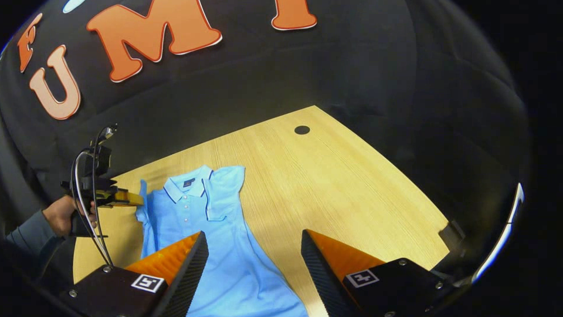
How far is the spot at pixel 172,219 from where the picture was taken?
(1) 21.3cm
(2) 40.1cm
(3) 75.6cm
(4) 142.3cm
2

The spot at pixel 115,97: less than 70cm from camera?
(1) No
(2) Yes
2

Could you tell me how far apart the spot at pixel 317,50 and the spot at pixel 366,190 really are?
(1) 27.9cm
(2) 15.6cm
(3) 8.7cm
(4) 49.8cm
4

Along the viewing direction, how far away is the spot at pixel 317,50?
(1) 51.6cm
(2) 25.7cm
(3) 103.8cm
1

